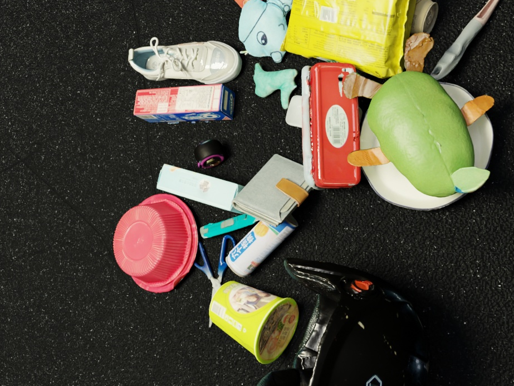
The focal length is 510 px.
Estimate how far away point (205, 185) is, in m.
0.919
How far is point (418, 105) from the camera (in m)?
0.700
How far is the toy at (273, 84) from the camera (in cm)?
94.4
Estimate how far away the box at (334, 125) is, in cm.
84.1
